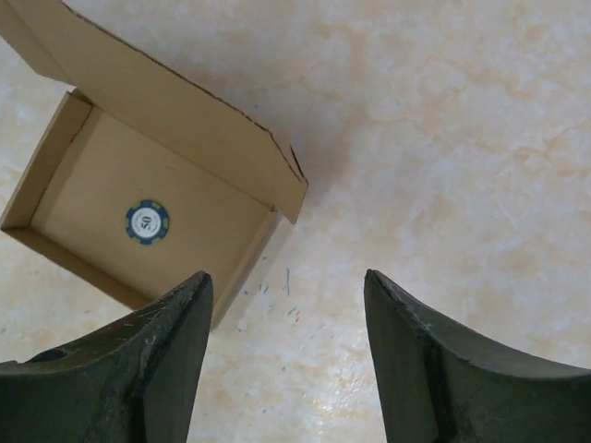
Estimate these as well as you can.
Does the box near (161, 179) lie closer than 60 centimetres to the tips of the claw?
Yes.

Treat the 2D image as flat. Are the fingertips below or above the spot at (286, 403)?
Above.

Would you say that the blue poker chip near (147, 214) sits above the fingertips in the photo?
Yes.

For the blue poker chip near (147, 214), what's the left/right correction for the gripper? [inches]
Left: 5.2 inches.

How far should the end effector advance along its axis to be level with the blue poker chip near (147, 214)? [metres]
0.158 metres.

